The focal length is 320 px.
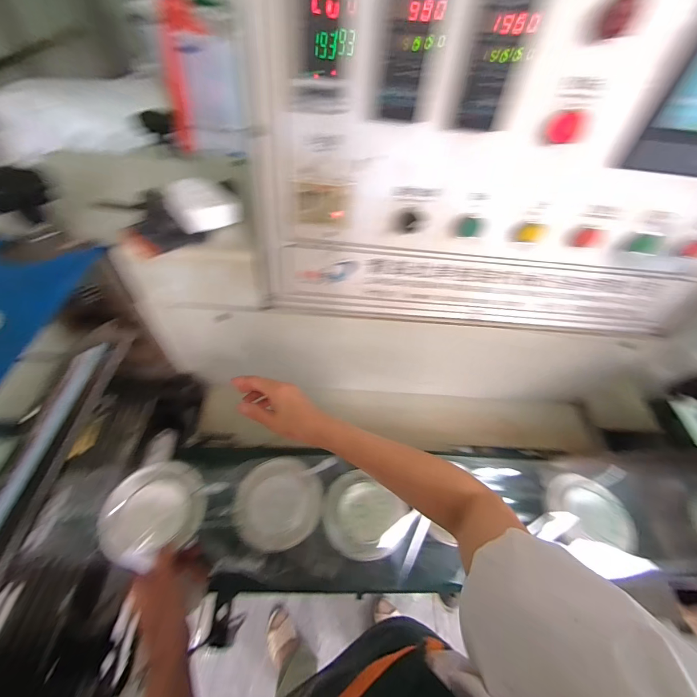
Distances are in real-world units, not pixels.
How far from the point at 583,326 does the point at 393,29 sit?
1.590 ft

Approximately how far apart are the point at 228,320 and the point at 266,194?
205mm

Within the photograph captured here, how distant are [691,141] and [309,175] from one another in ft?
1.319

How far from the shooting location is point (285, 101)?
31.2cm

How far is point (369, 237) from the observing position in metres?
0.406

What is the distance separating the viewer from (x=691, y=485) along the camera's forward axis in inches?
22.68

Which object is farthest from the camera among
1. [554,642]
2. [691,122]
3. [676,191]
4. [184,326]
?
[184,326]

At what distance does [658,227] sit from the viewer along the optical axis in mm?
404

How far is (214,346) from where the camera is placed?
21.71 inches

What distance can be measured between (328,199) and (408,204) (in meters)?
0.094

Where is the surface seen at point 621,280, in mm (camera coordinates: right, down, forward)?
(392, -97, 462)

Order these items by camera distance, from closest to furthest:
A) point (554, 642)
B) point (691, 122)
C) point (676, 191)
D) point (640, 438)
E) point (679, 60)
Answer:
point (554, 642) < point (679, 60) < point (691, 122) < point (676, 191) < point (640, 438)

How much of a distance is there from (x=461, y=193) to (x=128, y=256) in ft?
1.347

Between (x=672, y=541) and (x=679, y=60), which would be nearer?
(x=679, y=60)

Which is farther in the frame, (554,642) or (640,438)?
(640,438)

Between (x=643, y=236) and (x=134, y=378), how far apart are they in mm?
810

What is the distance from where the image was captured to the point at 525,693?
6.40 inches

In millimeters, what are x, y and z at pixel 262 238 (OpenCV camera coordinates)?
(-109, -139, 407)

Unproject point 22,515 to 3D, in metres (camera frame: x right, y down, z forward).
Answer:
(-0.311, 0.159, 0.307)

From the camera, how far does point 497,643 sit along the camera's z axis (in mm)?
192

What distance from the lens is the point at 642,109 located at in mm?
318

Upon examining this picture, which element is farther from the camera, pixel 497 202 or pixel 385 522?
pixel 385 522

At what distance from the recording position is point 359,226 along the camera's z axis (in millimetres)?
397
